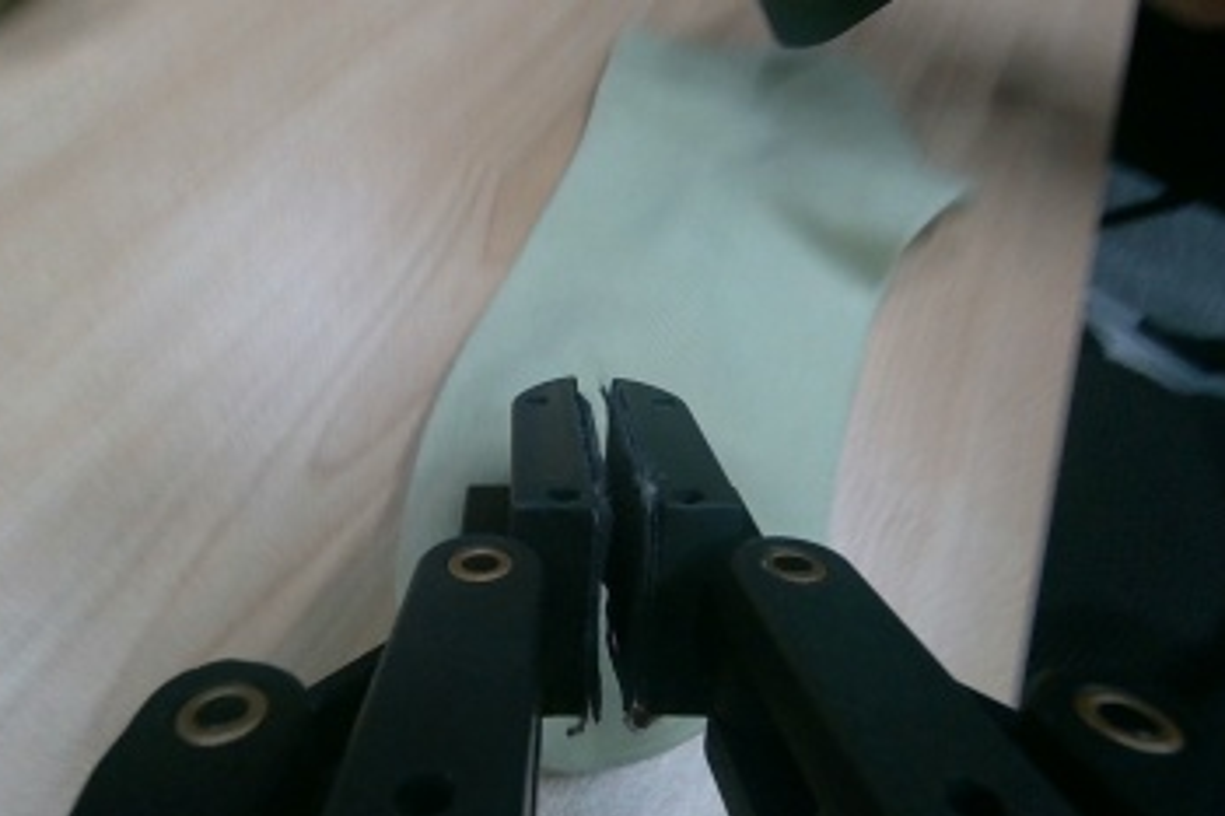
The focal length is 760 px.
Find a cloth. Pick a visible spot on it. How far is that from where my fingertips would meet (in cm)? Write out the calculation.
Where the fingertips would meet: pixel (586, 471), depth ≈ 11.4 cm
Cloth: pixel (747, 201), depth ≈ 18.2 cm
Ahead = object depth − fingertip depth = 18.2 − 11.4 = 6.8 cm
Right of the fingertips ≈ 4.4 cm
Down from the fingertips ≈ -6.0 cm
Straight-line distance = √(ahead² + right² + down²) = √(6.8² + 4.4² + (-6.0)²) = 10.1 cm
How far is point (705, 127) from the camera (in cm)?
19.3
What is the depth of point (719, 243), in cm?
17.4
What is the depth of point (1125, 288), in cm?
122.3
